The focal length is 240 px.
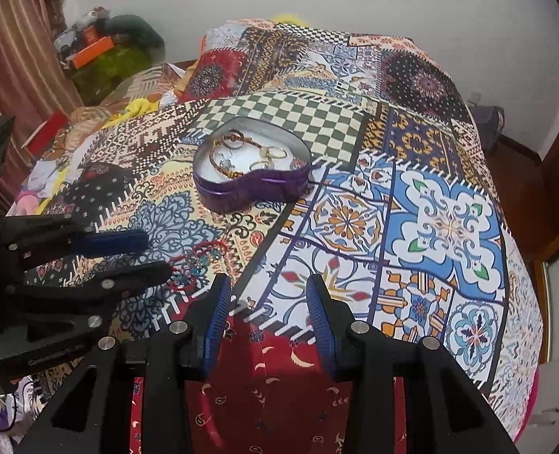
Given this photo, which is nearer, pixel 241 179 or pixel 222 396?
pixel 222 396

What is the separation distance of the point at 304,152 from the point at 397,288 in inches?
5.19

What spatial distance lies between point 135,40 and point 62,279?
172.7 cm

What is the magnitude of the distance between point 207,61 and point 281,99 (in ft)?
1.401

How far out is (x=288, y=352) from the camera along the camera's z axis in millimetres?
120

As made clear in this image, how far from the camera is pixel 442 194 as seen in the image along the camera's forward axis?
207mm

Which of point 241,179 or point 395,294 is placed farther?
point 241,179

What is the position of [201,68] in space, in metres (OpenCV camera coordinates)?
(-0.208, -0.436, 0.539)

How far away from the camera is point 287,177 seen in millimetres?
191

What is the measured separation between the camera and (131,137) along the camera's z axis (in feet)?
0.962

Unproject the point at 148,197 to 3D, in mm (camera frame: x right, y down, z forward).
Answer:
(-132, -29, 220)

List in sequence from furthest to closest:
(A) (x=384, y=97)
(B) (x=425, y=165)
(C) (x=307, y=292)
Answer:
(A) (x=384, y=97)
(B) (x=425, y=165)
(C) (x=307, y=292)

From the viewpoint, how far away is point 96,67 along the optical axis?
947 mm

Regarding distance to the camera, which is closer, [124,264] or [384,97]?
[124,264]

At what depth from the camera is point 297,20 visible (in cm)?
100.4

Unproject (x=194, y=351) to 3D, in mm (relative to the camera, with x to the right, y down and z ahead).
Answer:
(-27, 41, 68)

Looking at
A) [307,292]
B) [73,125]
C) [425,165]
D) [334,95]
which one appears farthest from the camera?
[73,125]

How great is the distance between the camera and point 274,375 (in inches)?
4.25

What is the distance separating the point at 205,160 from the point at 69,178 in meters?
0.290

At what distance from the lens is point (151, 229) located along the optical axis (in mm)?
184

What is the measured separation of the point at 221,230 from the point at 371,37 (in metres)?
0.779

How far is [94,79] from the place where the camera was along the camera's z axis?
3.367 feet

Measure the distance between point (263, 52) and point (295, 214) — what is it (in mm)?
547
